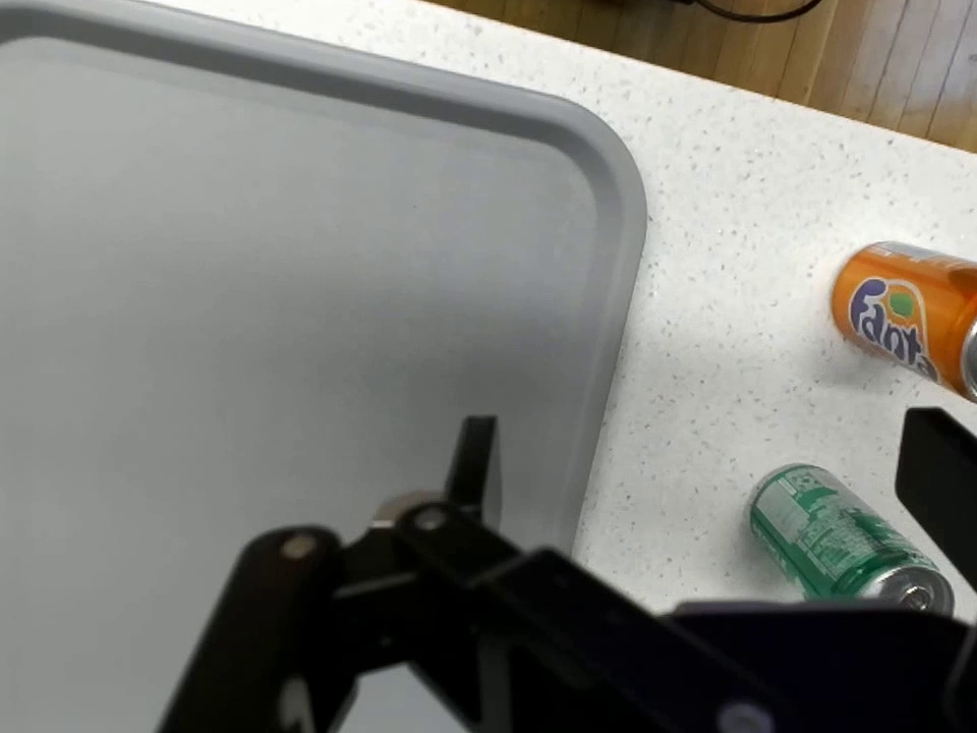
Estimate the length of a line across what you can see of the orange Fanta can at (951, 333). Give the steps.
Actual span ≈ 5.4 cm
Endpoints: (939, 382), (970, 262)
Apparent span = sqrt((970 - 939)^2 + (382 - 262)^2) = 124 px
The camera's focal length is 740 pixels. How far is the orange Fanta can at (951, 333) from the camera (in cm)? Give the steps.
Distance from the camera = focal length * actual span / apparent span = 740 * 5.4 / 124 = 32.2 cm
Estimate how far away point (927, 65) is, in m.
1.263
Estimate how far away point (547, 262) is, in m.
0.358
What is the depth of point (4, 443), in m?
0.334
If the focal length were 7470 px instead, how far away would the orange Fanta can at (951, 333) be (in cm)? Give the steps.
Distance from the camera = focal length * actual span / apparent span = 7470 * 5.4 / 124 = 325.3 cm
